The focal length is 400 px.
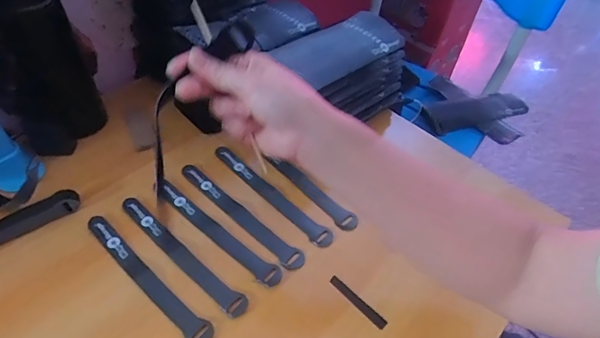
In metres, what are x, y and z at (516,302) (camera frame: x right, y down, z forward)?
(0.172, 0.106, 0.323)

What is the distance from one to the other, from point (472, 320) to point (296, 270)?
19.0 centimetres

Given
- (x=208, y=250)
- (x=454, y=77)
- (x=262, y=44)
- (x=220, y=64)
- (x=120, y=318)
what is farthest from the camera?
(x=454, y=77)

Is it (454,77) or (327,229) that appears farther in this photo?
(454,77)

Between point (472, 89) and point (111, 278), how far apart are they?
1.785 m

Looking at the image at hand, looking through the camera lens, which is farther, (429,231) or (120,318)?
(120,318)

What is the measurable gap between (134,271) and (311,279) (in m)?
0.190

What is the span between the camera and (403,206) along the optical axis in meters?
0.326

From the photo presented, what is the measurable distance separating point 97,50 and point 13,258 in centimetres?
33.5

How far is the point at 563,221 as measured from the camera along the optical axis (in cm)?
55.4

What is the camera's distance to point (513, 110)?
2.770ft

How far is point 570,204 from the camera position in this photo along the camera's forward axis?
144.6 centimetres

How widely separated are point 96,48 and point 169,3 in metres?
0.154

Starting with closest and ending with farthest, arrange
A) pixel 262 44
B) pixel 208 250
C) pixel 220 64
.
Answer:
pixel 220 64, pixel 208 250, pixel 262 44

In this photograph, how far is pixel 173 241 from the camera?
0.457m

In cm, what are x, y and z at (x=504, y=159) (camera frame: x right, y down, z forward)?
(71.5, -3.4, 141.8)

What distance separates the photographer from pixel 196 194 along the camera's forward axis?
1.652 feet

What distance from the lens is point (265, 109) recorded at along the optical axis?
0.302 m

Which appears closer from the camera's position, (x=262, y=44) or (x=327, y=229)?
(x=327, y=229)

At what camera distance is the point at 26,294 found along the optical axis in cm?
41.4

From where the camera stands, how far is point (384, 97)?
2.004 ft

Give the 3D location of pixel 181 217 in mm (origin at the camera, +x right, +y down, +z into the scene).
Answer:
(-140, 57, 479)

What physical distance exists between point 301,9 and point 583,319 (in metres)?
0.566
